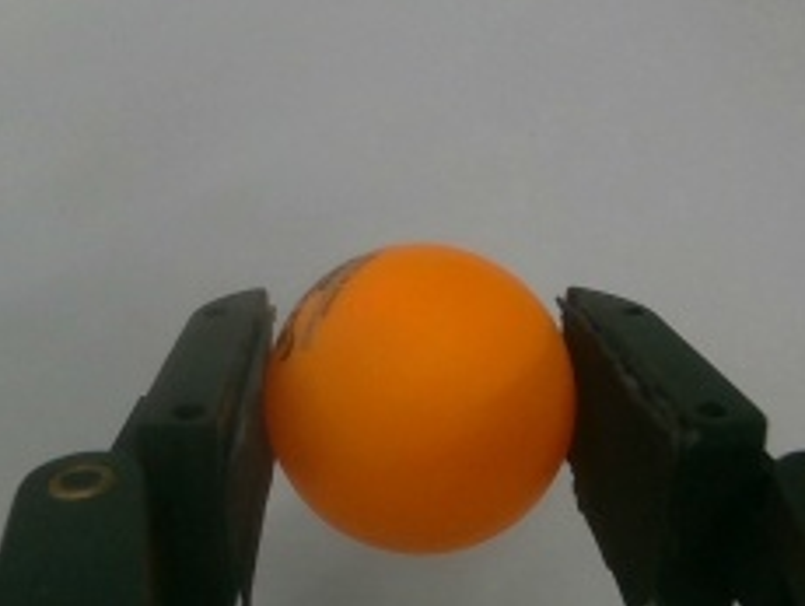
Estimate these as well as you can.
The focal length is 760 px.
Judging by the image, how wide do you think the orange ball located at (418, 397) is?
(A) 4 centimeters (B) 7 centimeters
(A) 4 centimeters
